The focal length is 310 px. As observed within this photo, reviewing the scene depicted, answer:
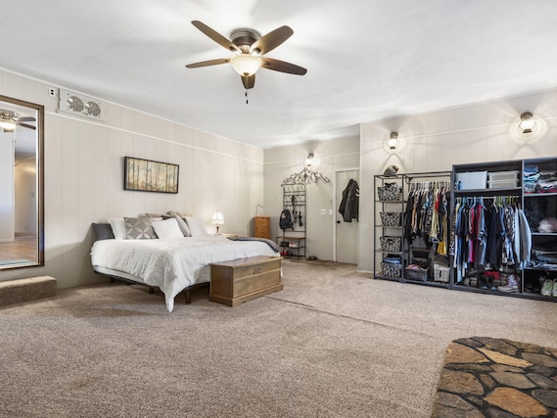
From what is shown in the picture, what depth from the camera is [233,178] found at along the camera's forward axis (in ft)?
22.8

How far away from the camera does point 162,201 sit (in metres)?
5.45

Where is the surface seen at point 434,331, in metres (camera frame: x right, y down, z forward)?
(1.39, 1.10, 2.77)

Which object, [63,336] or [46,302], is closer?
[63,336]

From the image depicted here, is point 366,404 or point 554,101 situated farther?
point 554,101

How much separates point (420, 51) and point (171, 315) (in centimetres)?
369

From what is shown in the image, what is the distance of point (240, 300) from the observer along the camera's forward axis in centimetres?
350

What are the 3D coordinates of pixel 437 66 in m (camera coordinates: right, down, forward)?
(1.77, -1.59, 3.45)

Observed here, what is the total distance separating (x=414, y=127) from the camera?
197 inches

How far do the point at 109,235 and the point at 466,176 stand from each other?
16.8ft

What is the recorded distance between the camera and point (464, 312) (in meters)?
3.31

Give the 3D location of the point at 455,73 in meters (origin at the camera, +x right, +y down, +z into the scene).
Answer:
(2.08, -1.58, 3.62)

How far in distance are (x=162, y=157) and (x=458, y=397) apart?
5256 mm

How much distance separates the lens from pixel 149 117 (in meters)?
5.26

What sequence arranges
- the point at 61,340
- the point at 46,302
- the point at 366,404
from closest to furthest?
the point at 366,404
the point at 61,340
the point at 46,302

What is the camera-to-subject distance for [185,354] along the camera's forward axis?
229 centimetres

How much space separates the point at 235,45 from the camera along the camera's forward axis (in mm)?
2843

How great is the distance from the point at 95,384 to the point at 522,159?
5.13 meters

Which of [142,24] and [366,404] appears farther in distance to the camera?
[142,24]

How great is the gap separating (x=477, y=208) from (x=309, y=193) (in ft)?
11.6

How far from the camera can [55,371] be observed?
2031mm

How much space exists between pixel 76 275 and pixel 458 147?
5.85m

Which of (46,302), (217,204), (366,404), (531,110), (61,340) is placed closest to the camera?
(366,404)
